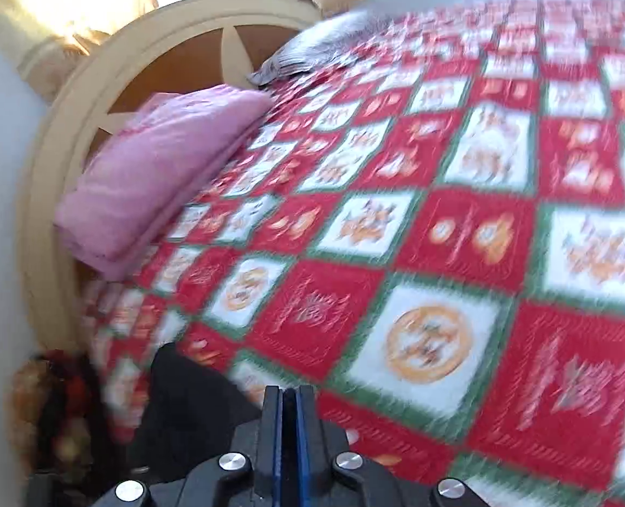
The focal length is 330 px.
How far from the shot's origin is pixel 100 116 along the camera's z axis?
82.4 centimetres

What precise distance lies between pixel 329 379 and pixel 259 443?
0.116 meters

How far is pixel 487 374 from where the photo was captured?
0.484 feet

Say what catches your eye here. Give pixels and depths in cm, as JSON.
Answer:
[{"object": "curved cream headboard", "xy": [62, 113], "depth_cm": 73.4}, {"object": "pink folded blanket", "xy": [155, 178], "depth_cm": 59.7}, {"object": "grey pillow", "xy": [319, 43], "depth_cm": 97.5}, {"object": "quilt", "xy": [497, 238], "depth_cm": 20.2}]

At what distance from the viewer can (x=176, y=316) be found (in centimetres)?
32.9

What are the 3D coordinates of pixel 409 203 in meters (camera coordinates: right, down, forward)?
(0.080, -0.043, 0.265)

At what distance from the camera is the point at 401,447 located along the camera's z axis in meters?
0.142

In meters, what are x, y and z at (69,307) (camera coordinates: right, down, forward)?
(-0.763, 0.142, 0.836)

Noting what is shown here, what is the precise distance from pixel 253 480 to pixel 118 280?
0.569 m

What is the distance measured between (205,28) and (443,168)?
1.181m

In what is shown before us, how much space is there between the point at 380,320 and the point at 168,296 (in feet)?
0.900

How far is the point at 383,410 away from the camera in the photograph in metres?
0.160

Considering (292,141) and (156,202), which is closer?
(292,141)

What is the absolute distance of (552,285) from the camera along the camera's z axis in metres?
0.161

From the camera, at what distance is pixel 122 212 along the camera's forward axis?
558mm

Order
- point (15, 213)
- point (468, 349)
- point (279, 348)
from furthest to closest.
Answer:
point (15, 213) > point (279, 348) > point (468, 349)

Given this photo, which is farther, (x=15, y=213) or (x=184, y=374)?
(x=15, y=213)

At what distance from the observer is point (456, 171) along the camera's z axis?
0.876 ft
